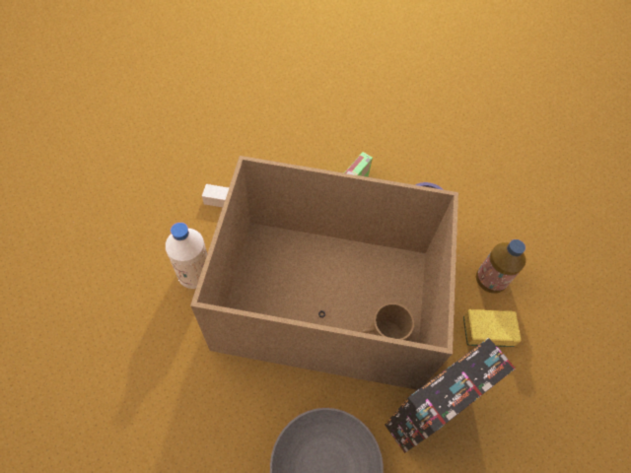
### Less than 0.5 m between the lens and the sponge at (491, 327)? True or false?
false

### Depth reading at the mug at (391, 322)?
0.996 m

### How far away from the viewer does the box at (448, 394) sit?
0.727 m

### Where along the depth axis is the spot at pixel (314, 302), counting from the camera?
1.015 m

